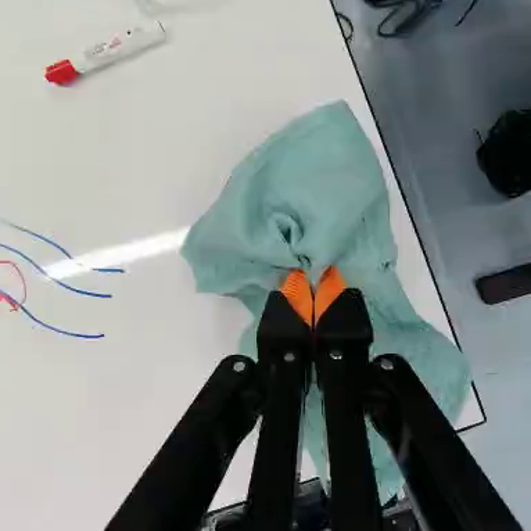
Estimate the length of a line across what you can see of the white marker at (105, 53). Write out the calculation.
Physical size ~ 12.1 cm
Edges: (48, 78), (163, 28)
Size in pixels = sqrt((163 - 48)**2 + (78 - 28)**2) = 125 px
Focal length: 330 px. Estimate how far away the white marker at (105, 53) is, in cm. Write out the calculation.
Depth = focal length * physical size / size in pixels = 330 * 12.1 / 125 = 31.9 cm
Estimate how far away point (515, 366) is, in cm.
101.0
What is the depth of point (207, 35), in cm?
33.5
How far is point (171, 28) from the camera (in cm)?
33.7
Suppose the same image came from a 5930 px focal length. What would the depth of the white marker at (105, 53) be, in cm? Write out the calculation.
Depth = focal length * physical size / size in pixels = 5930 * 12.1 / 125 = 574.0 cm
